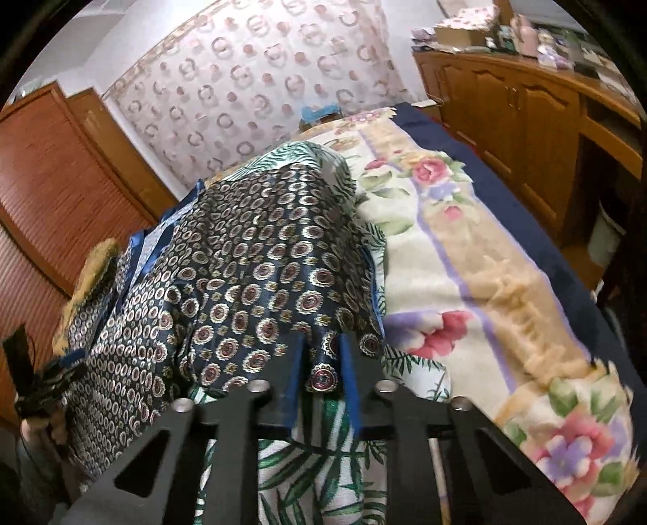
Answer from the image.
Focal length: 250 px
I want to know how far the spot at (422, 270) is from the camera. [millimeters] 443 millimeters
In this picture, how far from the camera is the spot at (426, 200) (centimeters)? 55.6 centimeters
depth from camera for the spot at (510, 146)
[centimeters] 86.9 centimeters
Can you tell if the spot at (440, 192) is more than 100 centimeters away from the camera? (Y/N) N
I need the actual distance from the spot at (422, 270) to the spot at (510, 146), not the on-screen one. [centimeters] 108.1 centimeters
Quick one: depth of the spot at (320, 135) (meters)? 1.160 meters
